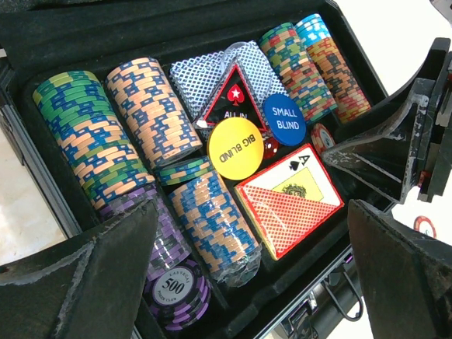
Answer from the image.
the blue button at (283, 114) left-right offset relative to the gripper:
2.8 cm right.
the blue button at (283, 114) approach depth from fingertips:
14.2 cm.
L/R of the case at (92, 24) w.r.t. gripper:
Left.
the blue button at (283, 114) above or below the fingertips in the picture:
Above.
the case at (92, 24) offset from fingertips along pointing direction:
10.9 cm.
